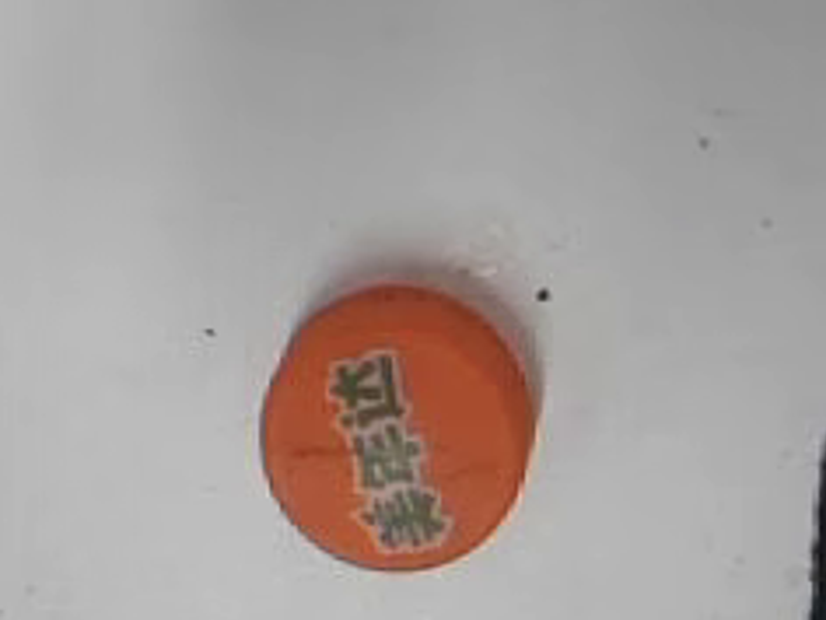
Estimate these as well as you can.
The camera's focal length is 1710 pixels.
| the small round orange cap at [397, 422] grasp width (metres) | 0.028 |
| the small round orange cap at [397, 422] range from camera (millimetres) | 179 |
